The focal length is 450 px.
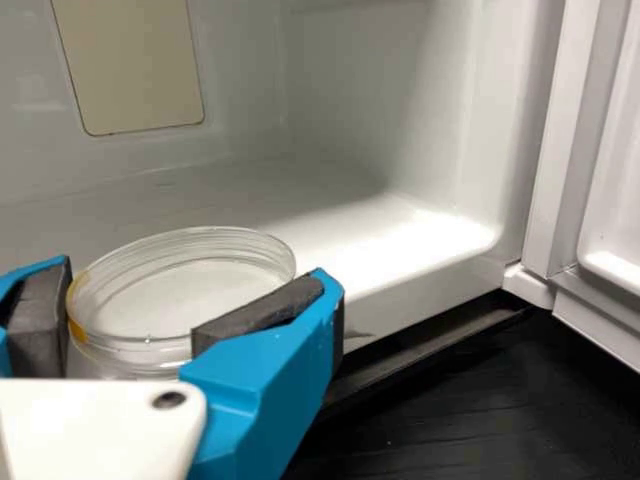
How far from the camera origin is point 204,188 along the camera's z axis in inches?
14.77

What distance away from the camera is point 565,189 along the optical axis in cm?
21.4

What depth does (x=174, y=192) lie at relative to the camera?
1.210 ft

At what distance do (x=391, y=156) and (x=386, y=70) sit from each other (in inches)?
2.24

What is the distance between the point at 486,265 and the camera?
255mm

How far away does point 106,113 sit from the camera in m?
0.388

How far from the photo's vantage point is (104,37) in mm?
368

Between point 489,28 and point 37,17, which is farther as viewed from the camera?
point 37,17

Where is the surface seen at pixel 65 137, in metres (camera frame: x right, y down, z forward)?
(-0.210, -0.083, 0.378)

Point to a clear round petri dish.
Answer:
(179, 285)

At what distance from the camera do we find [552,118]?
211 mm

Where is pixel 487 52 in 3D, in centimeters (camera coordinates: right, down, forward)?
(8.4, -9.1, 22.3)

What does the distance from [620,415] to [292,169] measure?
292 millimetres

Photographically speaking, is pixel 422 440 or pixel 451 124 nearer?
pixel 422 440

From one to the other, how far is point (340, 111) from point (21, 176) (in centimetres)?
26.7

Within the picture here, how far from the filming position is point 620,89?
17.6 cm

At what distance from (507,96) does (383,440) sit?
0.177 meters
